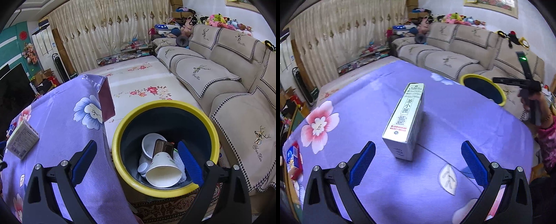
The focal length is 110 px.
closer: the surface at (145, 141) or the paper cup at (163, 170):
The paper cup at (163, 170)
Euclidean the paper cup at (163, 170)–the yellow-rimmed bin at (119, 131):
5.1 inches
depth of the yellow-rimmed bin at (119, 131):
9.1 inches
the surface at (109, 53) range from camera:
92.1 inches
